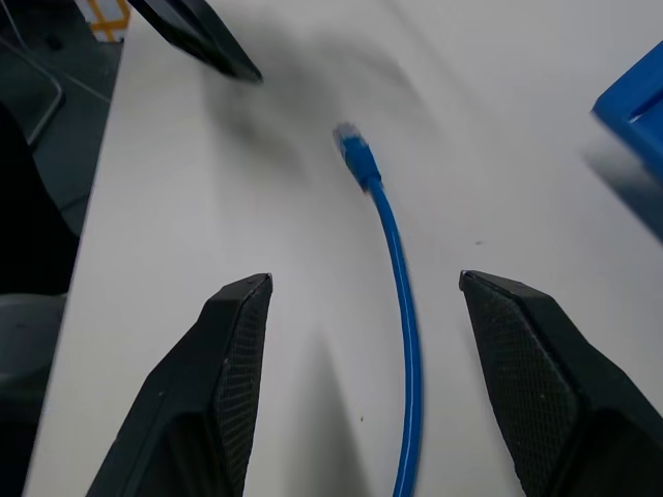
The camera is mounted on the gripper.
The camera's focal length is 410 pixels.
1. I need to know which of pixel (x=353, y=376) and pixel (x=444, y=70) is farther from the camera.
I'd go with pixel (x=444, y=70).
2. what's the gap in depth from pixel (x=298, y=431) to pixel (x=76, y=331)
Depth difference is 2.8 cm.
3. What distance is pixel (x=412, y=126) from the camera at?
Maybe 19.7 cm.
4. Depth estimate for pixel (x=432, y=111), please.
Maybe 20.3 cm.
5. does pixel (x=320, y=158) sit further than 10 cm away from the lens
Return a boolean.
True
